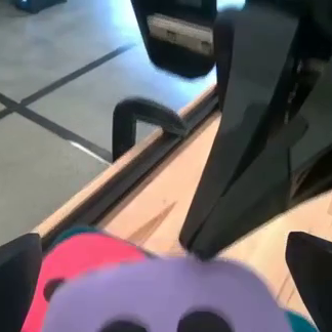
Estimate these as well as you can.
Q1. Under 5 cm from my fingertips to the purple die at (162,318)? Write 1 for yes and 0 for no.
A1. 1

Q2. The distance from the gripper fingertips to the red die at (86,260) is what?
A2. 113 mm

